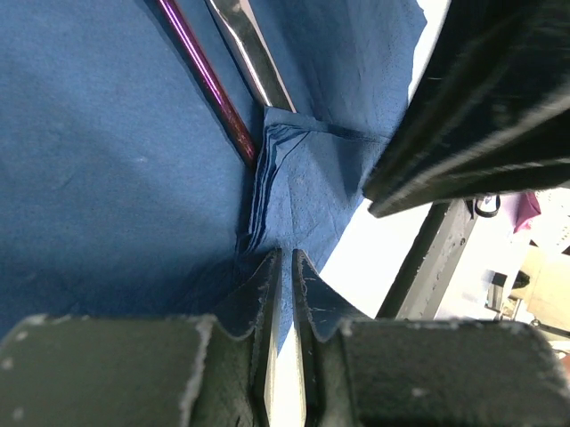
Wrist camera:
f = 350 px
Input: Say the depth of the purple handle located at <210, 84>.
a. 0.165 m
b. 0.040 m
c. 0.103 m
d. 0.064 m
Output: c
Input: camera to the napkin located at <107, 178> distance pls
a. 0.089 m
b. 0.058 m
Output: a
Input: Looking at this photo, would you say the surface at <173, 28> is nearer to the camera than the surface at <190, 293>?
a. Yes
b. No
Output: a
